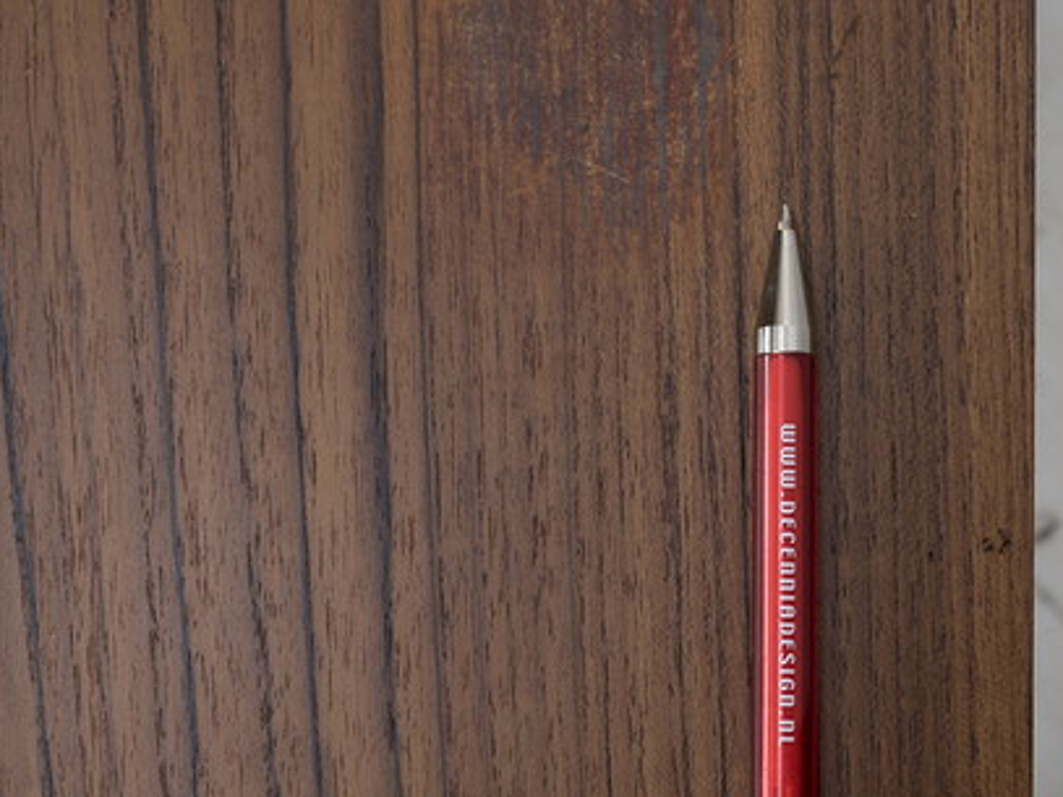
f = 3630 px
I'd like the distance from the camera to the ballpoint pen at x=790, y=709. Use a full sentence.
The ballpoint pen at x=790, y=709 has a depth from the camera of 56.0 cm.
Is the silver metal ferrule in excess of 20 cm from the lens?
yes
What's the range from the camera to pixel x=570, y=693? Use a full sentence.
Pixel x=570, y=693 lies at roughly 56.8 cm from the camera.
